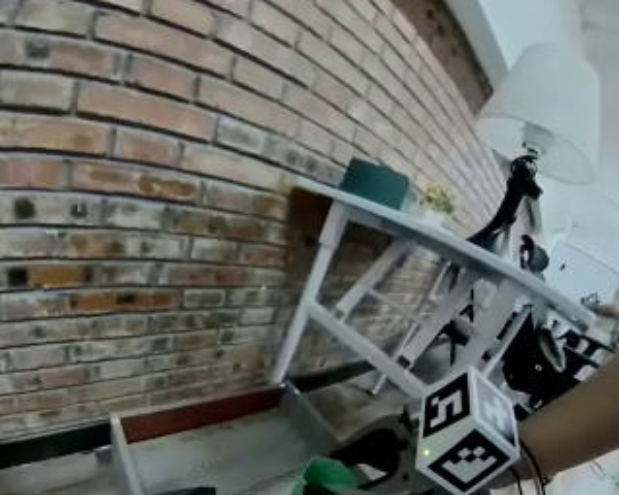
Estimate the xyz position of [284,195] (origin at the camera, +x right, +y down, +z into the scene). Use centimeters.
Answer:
(-5.7, -12.3, 70.9)

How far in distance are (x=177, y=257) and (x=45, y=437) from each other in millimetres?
545

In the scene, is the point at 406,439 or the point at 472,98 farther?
the point at 472,98

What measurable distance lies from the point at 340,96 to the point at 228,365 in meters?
0.766

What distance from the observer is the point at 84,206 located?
1.379 feet

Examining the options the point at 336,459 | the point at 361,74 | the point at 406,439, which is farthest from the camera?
the point at 361,74

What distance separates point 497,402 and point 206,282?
0.582 metres

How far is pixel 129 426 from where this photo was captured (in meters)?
0.301

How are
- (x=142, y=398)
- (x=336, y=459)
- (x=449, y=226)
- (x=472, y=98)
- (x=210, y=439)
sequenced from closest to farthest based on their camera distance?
(x=336, y=459)
(x=210, y=439)
(x=142, y=398)
(x=472, y=98)
(x=449, y=226)

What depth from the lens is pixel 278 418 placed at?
18.89 inches

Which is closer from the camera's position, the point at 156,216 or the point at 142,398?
the point at 156,216

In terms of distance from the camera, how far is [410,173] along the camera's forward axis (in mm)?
1040

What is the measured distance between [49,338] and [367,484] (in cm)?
59.4

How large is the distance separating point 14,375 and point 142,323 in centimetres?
29.3

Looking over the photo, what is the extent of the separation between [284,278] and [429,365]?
1.533 metres

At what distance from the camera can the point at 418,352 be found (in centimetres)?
50.8

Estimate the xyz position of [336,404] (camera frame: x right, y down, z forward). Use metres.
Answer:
(0.131, 0.645, 1.118)

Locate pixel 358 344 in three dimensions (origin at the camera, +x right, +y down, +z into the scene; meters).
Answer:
(0.101, 0.189, 0.569)

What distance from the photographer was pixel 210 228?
603 millimetres

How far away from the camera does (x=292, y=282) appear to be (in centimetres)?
83.3

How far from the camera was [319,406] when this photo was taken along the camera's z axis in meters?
1.064

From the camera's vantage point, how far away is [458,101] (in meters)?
1.100

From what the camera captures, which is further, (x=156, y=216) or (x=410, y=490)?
(x=156, y=216)
